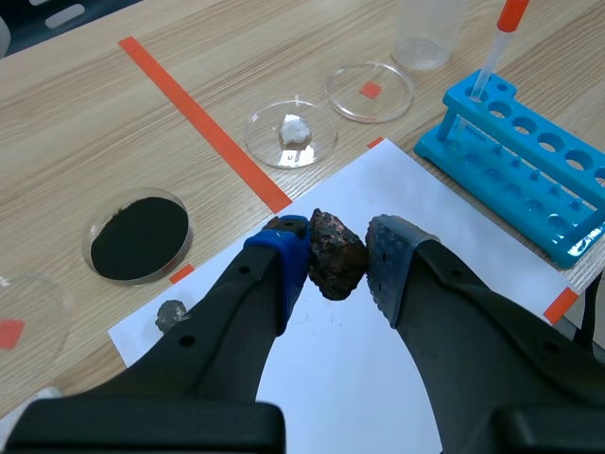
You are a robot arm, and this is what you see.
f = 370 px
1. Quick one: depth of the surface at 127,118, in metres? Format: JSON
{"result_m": 0.380}
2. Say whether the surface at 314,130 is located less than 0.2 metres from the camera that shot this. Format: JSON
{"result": false}
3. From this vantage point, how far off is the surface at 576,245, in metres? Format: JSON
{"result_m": 0.283}
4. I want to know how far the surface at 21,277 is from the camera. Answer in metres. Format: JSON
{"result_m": 0.293}
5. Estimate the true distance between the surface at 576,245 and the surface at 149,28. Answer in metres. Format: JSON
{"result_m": 0.511}
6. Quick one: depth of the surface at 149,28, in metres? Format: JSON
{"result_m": 0.457}
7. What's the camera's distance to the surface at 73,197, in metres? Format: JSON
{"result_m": 0.332}
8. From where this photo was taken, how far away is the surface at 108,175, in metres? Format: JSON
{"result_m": 0.344}
